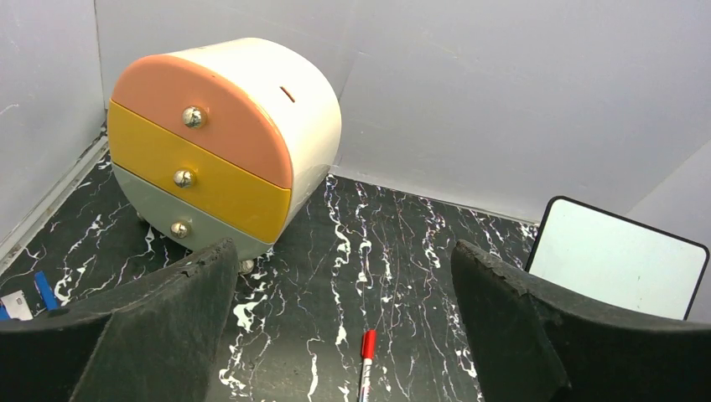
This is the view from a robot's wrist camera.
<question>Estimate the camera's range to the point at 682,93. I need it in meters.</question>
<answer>0.70 meters.</answer>
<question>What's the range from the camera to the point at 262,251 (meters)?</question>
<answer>0.42 meters.</answer>
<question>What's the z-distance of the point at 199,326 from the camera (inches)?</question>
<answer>4 inches.</answer>
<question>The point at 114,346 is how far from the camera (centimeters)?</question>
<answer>7 centimeters.</answer>
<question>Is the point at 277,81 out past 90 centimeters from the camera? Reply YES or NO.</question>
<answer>NO.</answer>
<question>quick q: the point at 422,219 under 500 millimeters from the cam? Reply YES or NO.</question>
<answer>NO.</answer>
